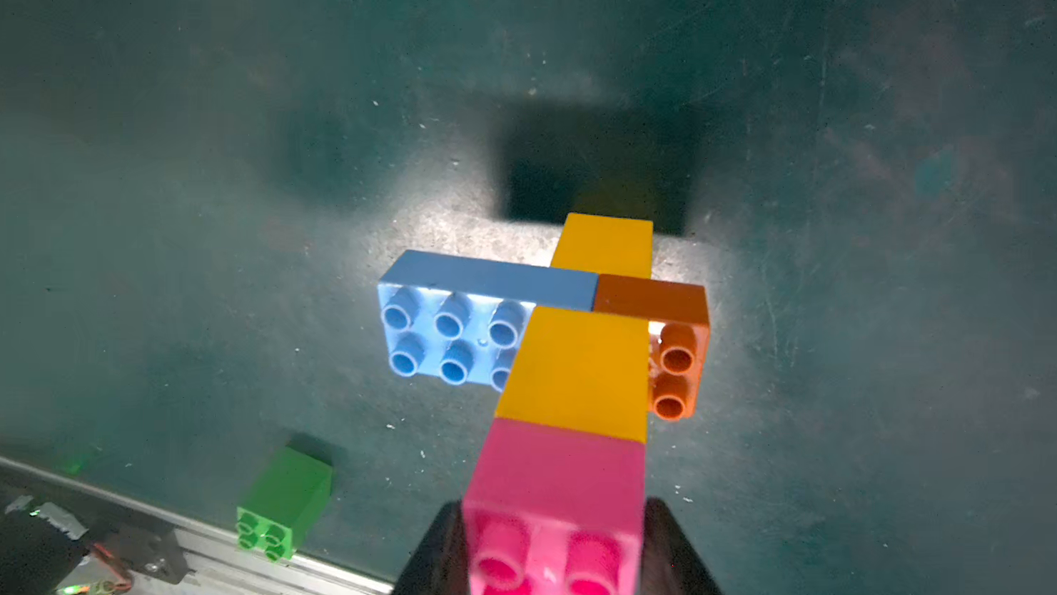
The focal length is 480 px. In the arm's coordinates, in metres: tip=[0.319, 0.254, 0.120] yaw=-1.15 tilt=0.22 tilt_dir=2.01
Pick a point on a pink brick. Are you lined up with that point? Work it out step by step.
Pink brick: at (549, 549)
Going straight down, the gripper lands at: (541, 534)
Gap right in the picture: about 0.002 m
Gap up in the picture: about 0.005 m (measured parallel to the ground, though from here the point appears below the landing spot)
Picture right, in the arm's axes = (cos(yaw), sin(yaw)) = (cos(-1.15), sin(-1.15)) = (0.408, -0.913)
Picture up, in the arm's axes = (-sin(yaw), cos(yaw)) = (0.913, 0.408)
Move = gap right * picture right + gap up * picture up = 0.002 * (0.408, -0.913) + 0.005 * (0.913, 0.408) = (0.005, 0.000) m
Target = tip + move = (0.319, 0.254) + (0.005, 0.000) = (0.324, 0.254) m
Length of the move = sqrt(0.005^2 + 0.000^2) = 0.005 m
Lined up (within 0.02 m)? 0.005 < 0.02, so yes
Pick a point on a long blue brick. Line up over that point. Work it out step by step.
Long blue brick: at (455, 326)
Going straight down, the gripper lands at: (541, 534)
Gap right in the picture: about -0.037 m
Gap up in the picture: about 0.007 m
Picture right, in the arm's axes = (cos(yaw), sin(yaw)) = (cos(-1.15), sin(-1.15)) = (0.408, -0.913)
Picture up, in the arm's axes = (-sin(yaw), cos(yaw)) = (0.913, 0.408)
Move = gap right * picture right + gap up * picture up = -0.037 * (0.408, -0.913) + 0.007 * (0.913, 0.408) = (-0.009, 0.037) m
Target = tip + move = (0.319, 0.254) + (-0.009, 0.037) = (0.310, 0.291) m
Length of the move = sqrt((-0.009)^2 + 0.037^2) = 0.038 m
Lined up already (within 0.02 m)? 0.038 >= 0.02, so no
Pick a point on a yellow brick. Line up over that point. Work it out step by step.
Yellow brick: at (574, 373)
Going straight down, the gripper lands at: (541, 534)
Gap right in the picture: about 0.001 m
Gap up in the picture: about 0.015 m
Picture right, in the arm's axes = (cos(yaw), sin(yaw)) = (cos(-1.15), sin(-1.15)) = (0.408, -0.913)
Picture up, in the arm's axes = (-sin(yaw), cos(yaw)) = (0.913, 0.408)
Move = gap right * picture right + gap up * picture up = 0.001 * (0.408, -0.913) + 0.015 * (0.913, 0.408) = (0.014, 0.005) m
Target = tip + move = (0.319, 0.254) + (0.014, 0.005) = (0.333, 0.259) m
Length of the move = sqrt(0.014^2 + 0.005^2) = 0.015 m
Lined up already (within 0.02 m)? 0.015 < 0.02, so yes
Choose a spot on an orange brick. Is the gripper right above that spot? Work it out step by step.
Orange brick: at (677, 350)
Going straight down, the gripper lands at: (541, 534)
Gap right in the picture: about 0.027 m
Gap up in the picture: about 0.008 m
Picture right, in the arm's axes = (cos(yaw), sin(yaw)) = (cos(-1.15), sin(-1.15)) = (0.408, -0.913)
Picture up, in the arm's axes = (-sin(yaw), cos(yaw)) = (0.913, 0.408)
Move = gap right * picture right + gap up * picture up = 0.027 * (0.408, -0.913) + 0.008 * (0.913, 0.408) = (0.018, -0.021) m
Target = tip + move = (0.319, 0.254) + (0.018, -0.021) = (0.337, 0.233) m
Length of the move = sqrt(0.018^2 + (-0.021)^2) = 0.028 m
Lined up (within 0.02 m)? 0.028 >= 0.02, so no
